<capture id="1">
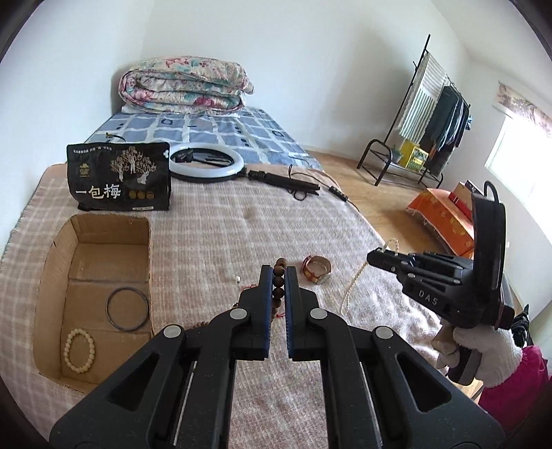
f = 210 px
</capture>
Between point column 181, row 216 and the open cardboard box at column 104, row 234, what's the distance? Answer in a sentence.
The vector from point column 181, row 216 to the open cardboard box at column 104, row 234 has a length of 16.9 centimetres.
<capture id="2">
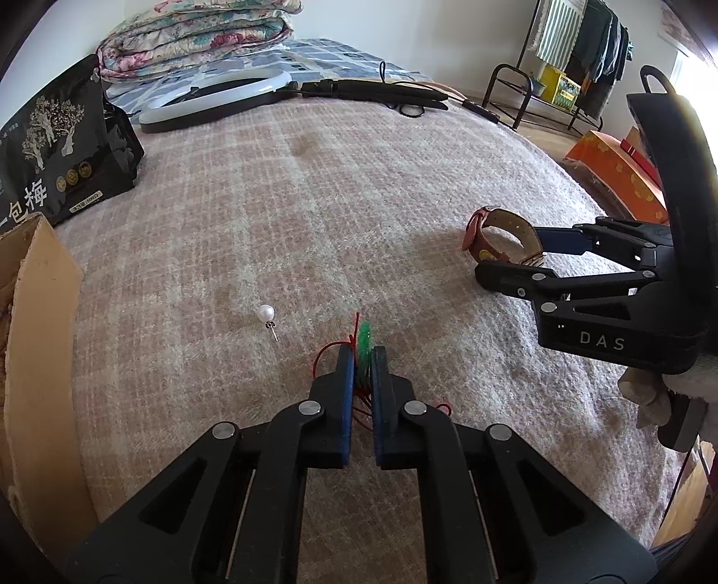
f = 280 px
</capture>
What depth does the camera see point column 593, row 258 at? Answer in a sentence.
The range from the camera to point column 593, row 258 is 20.1 centimetres.
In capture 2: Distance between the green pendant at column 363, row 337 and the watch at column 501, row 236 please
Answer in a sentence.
The vector from the green pendant at column 363, row 337 to the watch at column 501, row 236 has a length of 13.7 centimetres.
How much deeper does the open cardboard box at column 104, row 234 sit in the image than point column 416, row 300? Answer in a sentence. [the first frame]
The camera's distance to the open cardboard box at column 104, row 234 is greater than its distance to point column 416, row 300 by 13.6 centimetres.
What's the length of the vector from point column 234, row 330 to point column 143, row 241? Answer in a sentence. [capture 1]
As the crow flies, point column 234, row 330 to point column 143, row 241 is 32.5 centimetres.
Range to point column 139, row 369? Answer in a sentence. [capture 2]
In camera coordinates, point column 139, row 369 has a depth of 10.6 centimetres.
